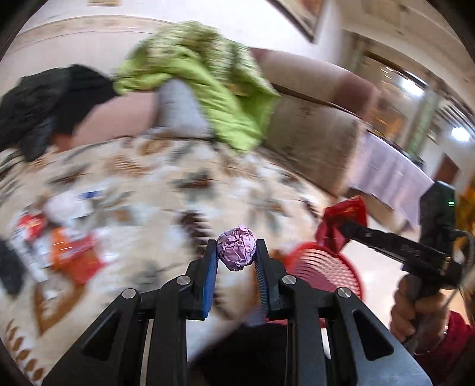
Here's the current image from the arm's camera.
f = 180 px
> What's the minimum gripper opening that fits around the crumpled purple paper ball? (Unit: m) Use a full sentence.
In reality, the crumpled purple paper ball is 0.025 m wide.
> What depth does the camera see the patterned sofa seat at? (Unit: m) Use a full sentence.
Seen from the camera, the patterned sofa seat lies at a depth of 0.437 m.
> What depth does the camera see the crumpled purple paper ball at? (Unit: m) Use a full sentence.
The scene depth at the crumpled purple paper ball is 0.109 m.
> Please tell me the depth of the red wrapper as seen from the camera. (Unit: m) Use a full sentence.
The red wrapper has a depth from the camera of 0.193 m.
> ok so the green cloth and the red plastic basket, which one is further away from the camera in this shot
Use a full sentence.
From the camera's viewpoint, the farther of the green cloth and the red plastic basket is the green cloth.
